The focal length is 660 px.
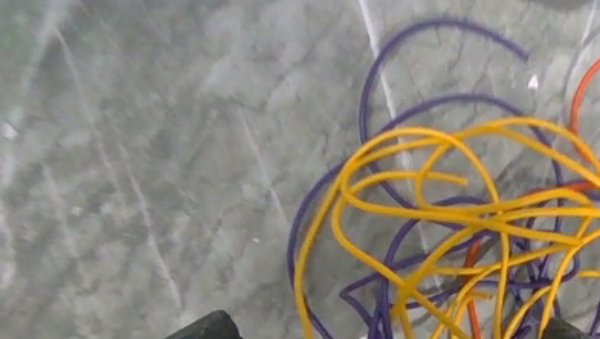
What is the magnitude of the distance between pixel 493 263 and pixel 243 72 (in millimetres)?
93

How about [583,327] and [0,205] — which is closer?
[0,205]

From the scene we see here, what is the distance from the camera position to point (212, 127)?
188 mm

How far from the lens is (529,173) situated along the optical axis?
205mm

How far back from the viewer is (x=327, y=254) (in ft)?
0.63

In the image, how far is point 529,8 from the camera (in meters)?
0.21

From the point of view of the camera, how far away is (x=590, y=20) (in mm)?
211

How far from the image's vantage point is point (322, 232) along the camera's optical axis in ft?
0.63

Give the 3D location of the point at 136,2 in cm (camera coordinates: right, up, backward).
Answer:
(-4.1, 4.2, -18.6)

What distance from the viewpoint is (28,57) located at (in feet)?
0.59

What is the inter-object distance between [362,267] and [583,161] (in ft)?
0.27

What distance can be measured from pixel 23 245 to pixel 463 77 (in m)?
0.13

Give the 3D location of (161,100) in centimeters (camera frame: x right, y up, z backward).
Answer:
(-3.5, 1.8, -18.6)

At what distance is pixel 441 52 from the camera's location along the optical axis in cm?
20.1

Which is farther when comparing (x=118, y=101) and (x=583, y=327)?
(x=583, y=327)

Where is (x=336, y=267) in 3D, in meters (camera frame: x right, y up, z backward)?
(0.011, -0.029, -0.193)

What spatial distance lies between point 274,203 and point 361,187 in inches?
1.00

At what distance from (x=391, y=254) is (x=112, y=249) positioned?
77 mm

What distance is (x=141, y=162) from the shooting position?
0.18 m
